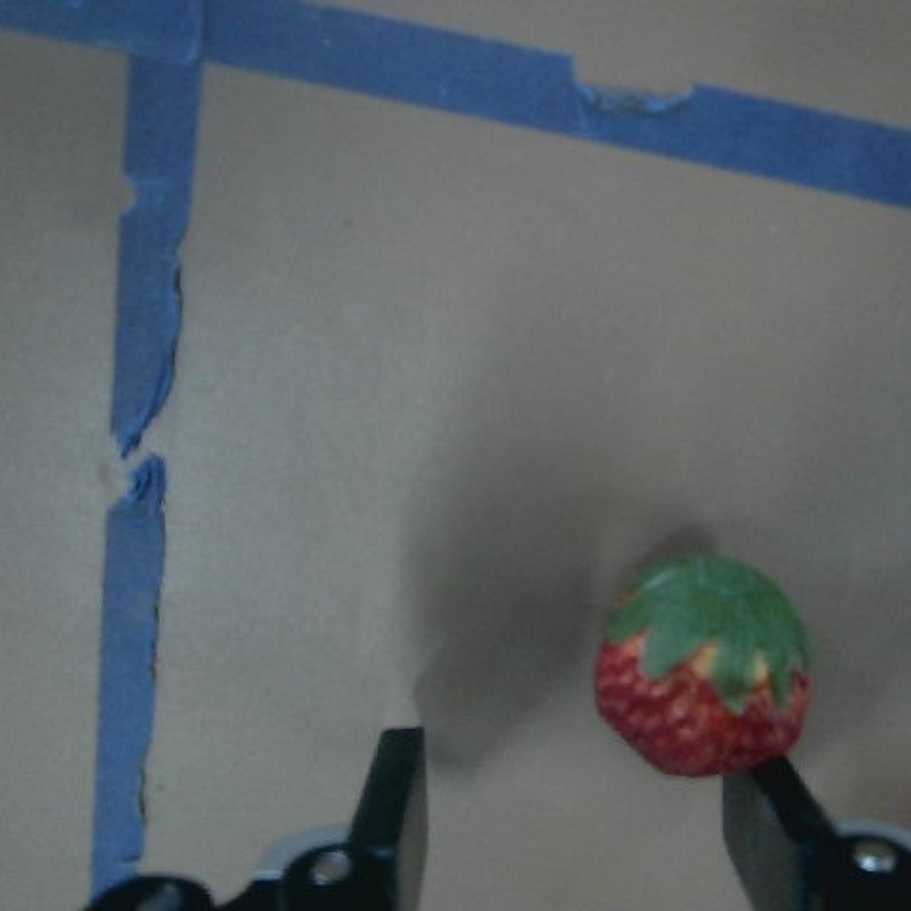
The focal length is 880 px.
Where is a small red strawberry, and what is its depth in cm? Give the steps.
Pixel: (703, 682)
Edges: (702, 557), (702, 775)
Size in pixels = 775 - 557 = 218 px
True size ~ 3.2 cm
Depth = focal length * true size / size in pixels = 880 * 3.2 / 218 = 12.9 cm
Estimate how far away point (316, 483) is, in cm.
14.1
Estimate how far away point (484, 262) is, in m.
0.128
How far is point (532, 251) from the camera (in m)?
0.127
